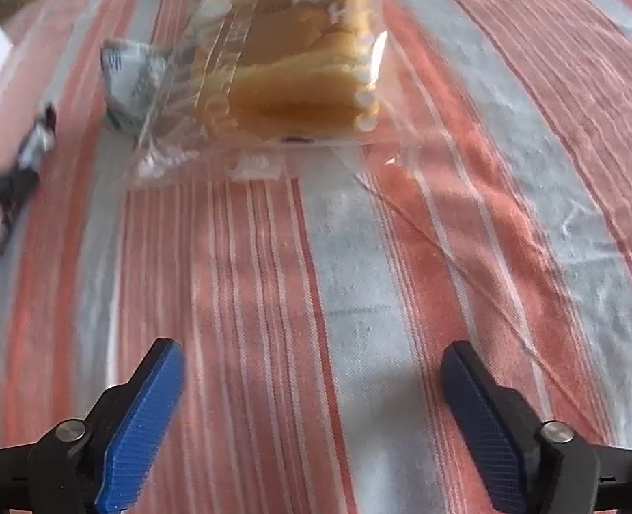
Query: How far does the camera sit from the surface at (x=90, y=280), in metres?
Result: 0.174 m
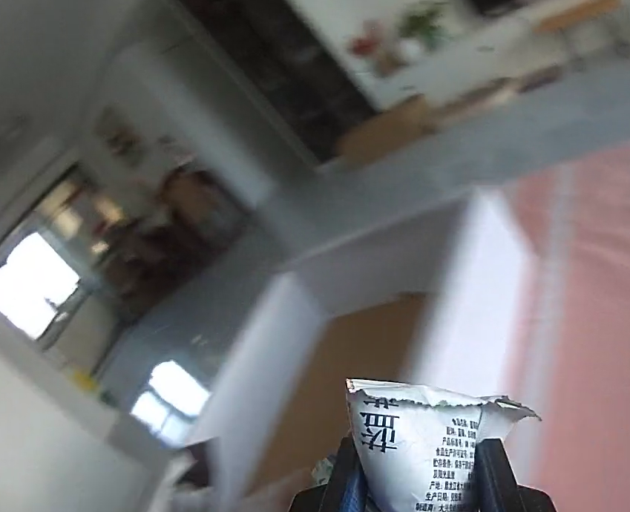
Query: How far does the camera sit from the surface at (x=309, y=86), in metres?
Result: 3.344 m
